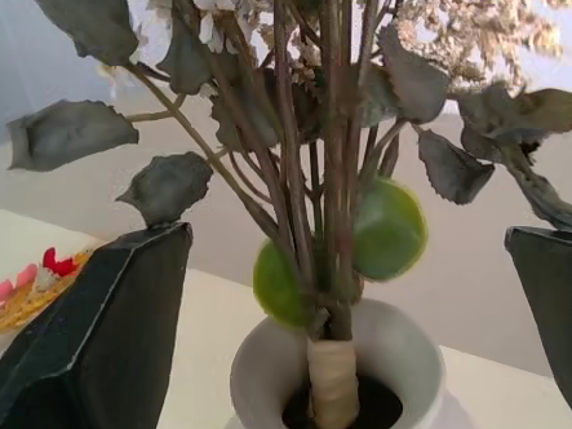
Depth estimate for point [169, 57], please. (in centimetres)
11.3
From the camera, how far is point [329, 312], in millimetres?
132
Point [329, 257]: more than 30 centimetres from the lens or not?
no
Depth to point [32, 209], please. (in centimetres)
53.6
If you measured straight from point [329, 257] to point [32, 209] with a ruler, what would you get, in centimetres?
49.1
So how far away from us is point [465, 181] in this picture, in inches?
4.7
